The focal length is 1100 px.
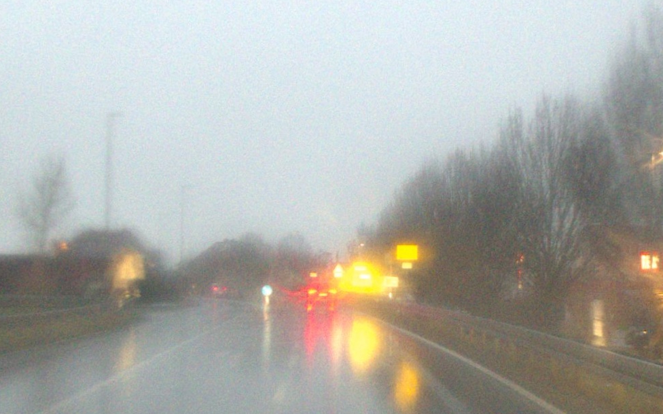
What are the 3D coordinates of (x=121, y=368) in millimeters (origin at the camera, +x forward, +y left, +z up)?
(70732, 13552, -9965)

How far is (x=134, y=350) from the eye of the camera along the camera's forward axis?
7116 cm

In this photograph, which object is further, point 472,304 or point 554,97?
point 472,304

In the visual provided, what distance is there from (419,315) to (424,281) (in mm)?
1443

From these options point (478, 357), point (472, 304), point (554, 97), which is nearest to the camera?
point (478, 357)

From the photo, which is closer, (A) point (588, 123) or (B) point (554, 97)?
(A) point (588, 123)

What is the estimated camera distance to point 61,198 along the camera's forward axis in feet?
152

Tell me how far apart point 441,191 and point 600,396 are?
3077cm

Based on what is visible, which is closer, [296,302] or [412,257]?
[412,257]

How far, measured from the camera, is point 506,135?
33.8m

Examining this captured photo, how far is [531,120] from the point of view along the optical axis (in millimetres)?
33874

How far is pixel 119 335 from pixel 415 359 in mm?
28924

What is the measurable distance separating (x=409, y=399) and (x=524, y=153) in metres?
18.1

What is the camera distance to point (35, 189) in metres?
46.0

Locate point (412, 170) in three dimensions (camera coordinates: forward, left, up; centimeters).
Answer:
(4833, -358, 154)

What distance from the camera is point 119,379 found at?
7069 centimetres

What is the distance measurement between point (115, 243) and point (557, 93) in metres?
43.2

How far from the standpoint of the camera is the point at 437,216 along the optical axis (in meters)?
48.3

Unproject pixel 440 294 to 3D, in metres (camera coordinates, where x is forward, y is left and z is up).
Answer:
(48.16, -4.80, -3.66)

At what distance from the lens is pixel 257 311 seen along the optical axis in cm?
6924

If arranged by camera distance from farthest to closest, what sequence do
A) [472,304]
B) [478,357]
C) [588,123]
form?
[472,304], [588,123], [478,357]

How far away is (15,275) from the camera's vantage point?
67.2 meters

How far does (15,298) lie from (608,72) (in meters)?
41.1
